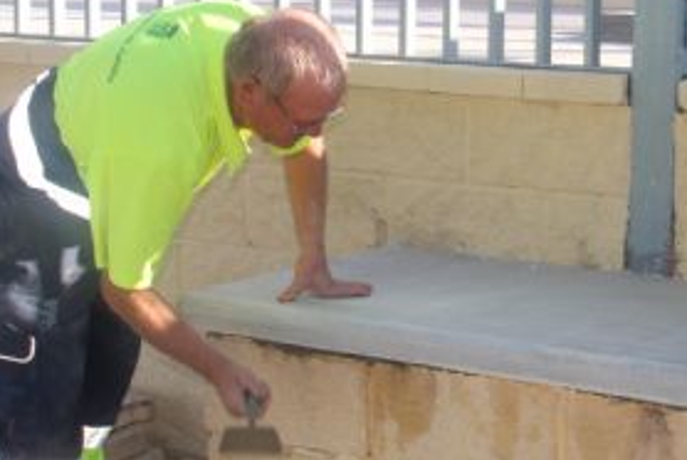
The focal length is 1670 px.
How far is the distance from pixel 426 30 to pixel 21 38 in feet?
5.02

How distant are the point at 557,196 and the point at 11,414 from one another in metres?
1.57

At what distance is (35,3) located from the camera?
6327 mm

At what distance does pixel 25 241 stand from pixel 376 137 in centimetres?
128

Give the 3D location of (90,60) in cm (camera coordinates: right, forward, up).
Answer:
(-59, 399, 40)

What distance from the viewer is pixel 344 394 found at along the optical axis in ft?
13.4

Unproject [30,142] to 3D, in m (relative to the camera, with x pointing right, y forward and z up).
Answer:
(-0.74, 4.08, 0.21)

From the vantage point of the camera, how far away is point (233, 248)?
17.5 ft

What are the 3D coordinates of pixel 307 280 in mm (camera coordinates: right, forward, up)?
(-88, 4212, -127)

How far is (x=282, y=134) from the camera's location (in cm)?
366

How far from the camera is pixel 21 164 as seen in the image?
4071 mm

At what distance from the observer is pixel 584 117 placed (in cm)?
454

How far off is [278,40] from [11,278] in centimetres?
97

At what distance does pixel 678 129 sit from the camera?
14.4 ft

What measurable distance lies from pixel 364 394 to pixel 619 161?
3.32 feet

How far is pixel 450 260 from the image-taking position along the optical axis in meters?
4.76

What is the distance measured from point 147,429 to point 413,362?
70.4 inches

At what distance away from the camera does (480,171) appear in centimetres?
476
